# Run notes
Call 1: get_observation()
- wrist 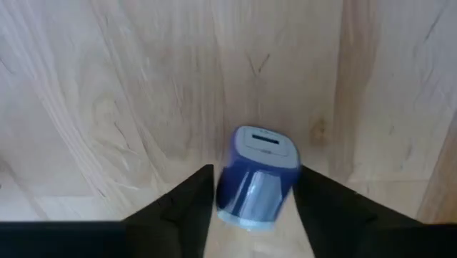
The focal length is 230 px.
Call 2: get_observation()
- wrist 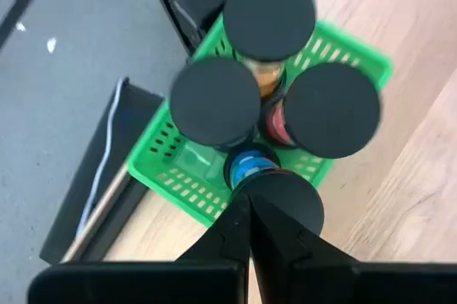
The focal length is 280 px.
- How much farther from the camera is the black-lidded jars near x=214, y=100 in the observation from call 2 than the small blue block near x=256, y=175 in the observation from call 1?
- 0.037 m
